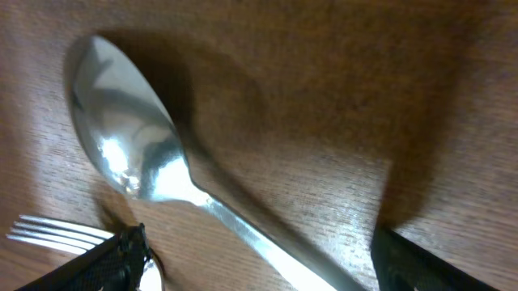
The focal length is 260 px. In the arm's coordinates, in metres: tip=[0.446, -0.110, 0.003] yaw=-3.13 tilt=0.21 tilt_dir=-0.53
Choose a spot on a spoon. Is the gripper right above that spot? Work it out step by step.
Spoon: pixel (123, 122)
Spot straight below the gripper: (261, 223)
Gap right in the image ≈ -0.046 m
Gap up in the image ≈ 0.043 m
Image right, in the arm's axes = (cos(yaw), sin(yaw)) = (cos(-3.13), sin(-3.13)) = (-1.000, -0.012)
Image up, in the arm's axes = (-sin(yaw), cos(yaw)) = (0.012, -1.000)
Move = gap right * image right + gap up * image up = -0.046 * (-1.000, -0.012) + 0.043 * (0.012, -1.000) = (0.047, -0.042) m
Goal = tip + move = (0.446, -0.110) + (0.047, -0.042) = (0.493, -0.152) m
Distance to move = sqrt(0.047^2 + (-0.042)^2) = 0.063 m
Lined up (within 0.02 m)? 0.063 >= 0.02, so no
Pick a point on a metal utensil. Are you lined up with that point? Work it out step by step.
Metal utensil: pixel (70, 238)
Spot straight below the gripper: (261, 223)
Gap right in the image ≈ -0.100 m
Gap up in the image ≈ -0.025 m
Image right, in the arm's axes = (cos(yaw), sin(yaw)) = (cos(-3.13), sin(-3.13)) = (-1.000, -0.012)
Image up, in the arm's axes = (-sin(yaw), cos(yaw)) = (0.012, -1.000)
Move = gap right * image right + gap up * image up = -0.100 * (-1.000, -0.012) + (-0.025) * (0.012, -1.000) = (0.100, 0.026) m
Goal = tip + move = (0.446, -0.110) + (0.100, 0.026) = (0.546, -0.084) m
Distance to move = sqrt(0.100^2 + 0.026^2) = 0.103 m
Lined up (within 0.02 m)? 0.103 >= 0.02, so no
